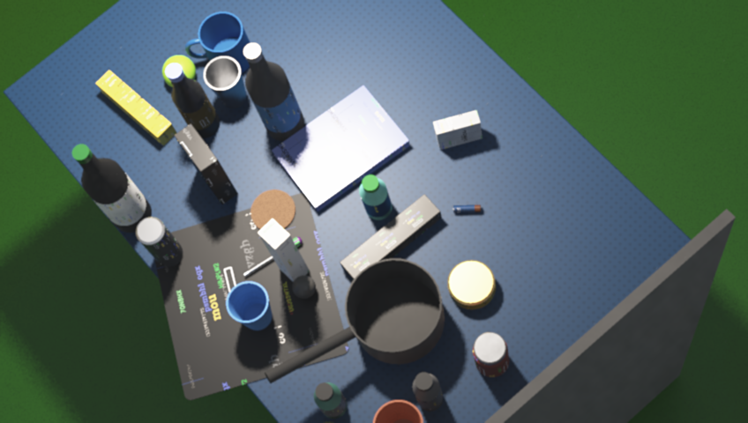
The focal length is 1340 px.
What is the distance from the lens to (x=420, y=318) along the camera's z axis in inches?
94.64

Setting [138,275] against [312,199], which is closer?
[312,199]

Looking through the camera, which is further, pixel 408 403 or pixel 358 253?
pixel 358 253

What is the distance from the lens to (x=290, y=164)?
252.3cm

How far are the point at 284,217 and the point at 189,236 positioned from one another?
18.5cm

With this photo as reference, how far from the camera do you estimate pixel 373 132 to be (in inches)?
99.39

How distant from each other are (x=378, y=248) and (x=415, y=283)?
0.092m

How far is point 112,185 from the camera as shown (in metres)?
2.361

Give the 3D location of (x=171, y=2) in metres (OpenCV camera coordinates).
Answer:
(-0.411, -0.426, 2.712)

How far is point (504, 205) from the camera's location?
2465mm

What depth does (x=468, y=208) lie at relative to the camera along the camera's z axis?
2456 mm

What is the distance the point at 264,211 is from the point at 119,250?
1.062 metres

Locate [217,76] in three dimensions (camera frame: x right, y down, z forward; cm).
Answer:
(-30.2, -26.1, 257.2)

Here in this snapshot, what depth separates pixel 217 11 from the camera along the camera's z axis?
2.691 metres

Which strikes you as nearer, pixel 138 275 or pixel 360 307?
pixel 360 307

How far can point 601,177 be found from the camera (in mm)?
2460

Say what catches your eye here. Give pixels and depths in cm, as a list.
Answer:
- battery (467, 209): 245.7 cm
- box (283, 250): 230.6 cm

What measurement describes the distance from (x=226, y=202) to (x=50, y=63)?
0.494 meters
